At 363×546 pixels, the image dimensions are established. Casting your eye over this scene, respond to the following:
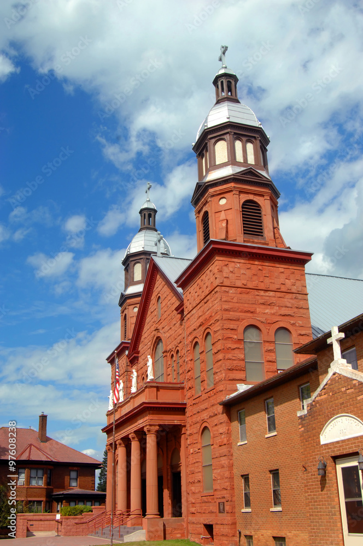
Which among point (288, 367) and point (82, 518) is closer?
point (288, 367)

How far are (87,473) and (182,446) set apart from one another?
3086 centimetres

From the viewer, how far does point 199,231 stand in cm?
3278

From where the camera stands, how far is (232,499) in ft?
76.7

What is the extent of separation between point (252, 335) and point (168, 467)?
11216 mm

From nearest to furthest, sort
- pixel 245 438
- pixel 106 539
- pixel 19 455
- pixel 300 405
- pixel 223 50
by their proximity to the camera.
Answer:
1. pixel 300 405
2. pixel 245 438
3. pixel 106 539
4. pixel 223 50
5. pixel 19 455

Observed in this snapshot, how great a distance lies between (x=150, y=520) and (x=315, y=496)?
51.6 ft

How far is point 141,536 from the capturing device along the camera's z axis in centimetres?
2667

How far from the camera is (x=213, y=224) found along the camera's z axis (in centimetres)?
3052

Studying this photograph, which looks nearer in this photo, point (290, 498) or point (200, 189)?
point (290, 498)

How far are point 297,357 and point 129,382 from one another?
2519 centimetres

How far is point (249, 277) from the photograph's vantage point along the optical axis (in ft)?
90.7

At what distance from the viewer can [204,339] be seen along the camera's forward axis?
2812cm

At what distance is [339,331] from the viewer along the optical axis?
1560 centimetres

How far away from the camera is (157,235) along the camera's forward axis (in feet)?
157

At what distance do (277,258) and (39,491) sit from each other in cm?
3626

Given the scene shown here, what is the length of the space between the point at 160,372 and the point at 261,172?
15284 millimetres

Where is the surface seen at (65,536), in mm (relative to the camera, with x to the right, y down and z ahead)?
(-7908, 18041, 36688)

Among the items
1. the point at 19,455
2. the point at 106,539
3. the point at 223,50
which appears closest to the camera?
the point at 106,539

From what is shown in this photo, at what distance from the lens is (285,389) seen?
2023 centimetres

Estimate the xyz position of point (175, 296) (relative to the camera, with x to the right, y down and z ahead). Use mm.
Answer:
(-367, 1518, 34250)

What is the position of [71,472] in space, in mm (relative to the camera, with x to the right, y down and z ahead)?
(-11211, 20281, 54594)

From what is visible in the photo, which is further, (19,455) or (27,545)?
(19,455)
